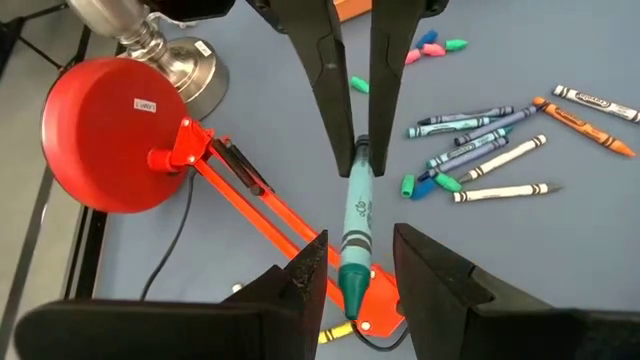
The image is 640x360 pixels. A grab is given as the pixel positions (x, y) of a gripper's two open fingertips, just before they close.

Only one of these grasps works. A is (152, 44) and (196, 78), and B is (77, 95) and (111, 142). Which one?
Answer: B

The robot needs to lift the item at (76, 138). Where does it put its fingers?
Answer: [[187, 191], [210, 122]]

